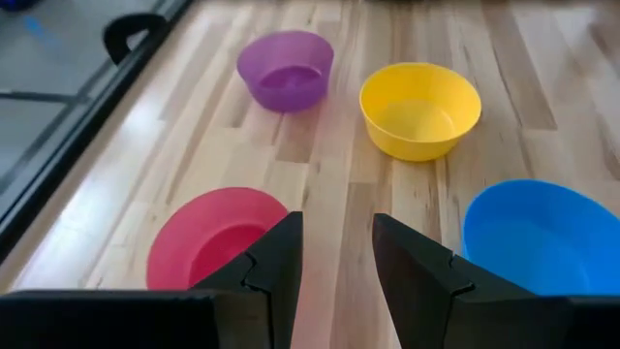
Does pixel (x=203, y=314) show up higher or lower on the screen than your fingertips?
Pixel (x=203, y=314) is lower in the image.
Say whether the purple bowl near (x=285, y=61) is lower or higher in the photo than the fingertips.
In the photo, the purple bowl near (x=285, y=61) appears higher than the fingertips.
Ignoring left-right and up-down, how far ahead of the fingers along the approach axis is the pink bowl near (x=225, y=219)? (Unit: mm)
The pink bowl near (x=225, y=219) lies ahead of the gripper tips, along the gripper axis, by 167 millimetres.
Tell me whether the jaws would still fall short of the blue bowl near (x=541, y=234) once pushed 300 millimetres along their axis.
Nope
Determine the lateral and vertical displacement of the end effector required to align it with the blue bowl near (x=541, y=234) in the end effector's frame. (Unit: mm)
The alignment correction needed for the blue bowl near (x=541, y=234) in the tool frame is 190 millimetres to the right and 84 millimetres down.
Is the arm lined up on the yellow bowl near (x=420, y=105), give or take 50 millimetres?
Nope
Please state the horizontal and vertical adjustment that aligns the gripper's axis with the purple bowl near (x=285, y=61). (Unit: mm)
The in-plane displacement from the gripper axis to the purple bowl near (x=285, y=61) amounts to 50 millimetres to the left and 58 millimetres up.
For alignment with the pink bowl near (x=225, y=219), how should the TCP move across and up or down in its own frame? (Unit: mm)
To line the gripper up with the pink bowl near (x=225, y=219) in its own frame, it should move 93 millimetres to the left and 82 millimetres down.
